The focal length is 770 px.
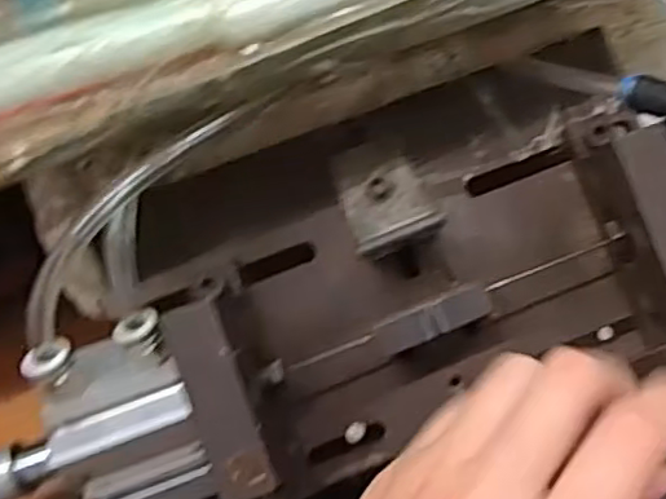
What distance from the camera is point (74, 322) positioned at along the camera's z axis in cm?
29.3

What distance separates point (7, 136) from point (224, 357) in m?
0.102

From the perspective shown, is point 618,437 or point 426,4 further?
point 426,4

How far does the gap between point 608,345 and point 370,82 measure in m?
0.165

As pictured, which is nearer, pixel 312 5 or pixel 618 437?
pixel 618 437

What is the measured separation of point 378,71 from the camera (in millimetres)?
363

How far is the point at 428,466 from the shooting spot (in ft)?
0.659

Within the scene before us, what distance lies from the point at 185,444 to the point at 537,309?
0.507 ft

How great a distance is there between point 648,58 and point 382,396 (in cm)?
20.4

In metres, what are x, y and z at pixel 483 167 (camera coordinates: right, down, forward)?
(0.068, -0.037, 0.344)

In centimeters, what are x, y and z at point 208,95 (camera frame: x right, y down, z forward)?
(-4.1, -5.4, 27.8)

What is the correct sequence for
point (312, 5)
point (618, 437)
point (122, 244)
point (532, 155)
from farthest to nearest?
point (532, 155) → point (122, 244) → point (312, 5) → point (618, 437)

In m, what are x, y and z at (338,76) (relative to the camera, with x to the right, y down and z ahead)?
(0.003, -0.081, 0.366)

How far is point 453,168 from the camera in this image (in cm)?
34.4

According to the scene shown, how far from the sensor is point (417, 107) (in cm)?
34.7

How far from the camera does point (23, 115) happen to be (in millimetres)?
277

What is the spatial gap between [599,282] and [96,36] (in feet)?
0.734

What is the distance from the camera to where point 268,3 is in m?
0.264

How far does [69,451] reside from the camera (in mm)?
290

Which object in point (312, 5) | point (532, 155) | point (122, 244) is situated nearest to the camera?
point (312, 5)

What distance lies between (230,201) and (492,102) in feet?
0.418

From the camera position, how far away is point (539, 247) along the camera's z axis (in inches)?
13.25
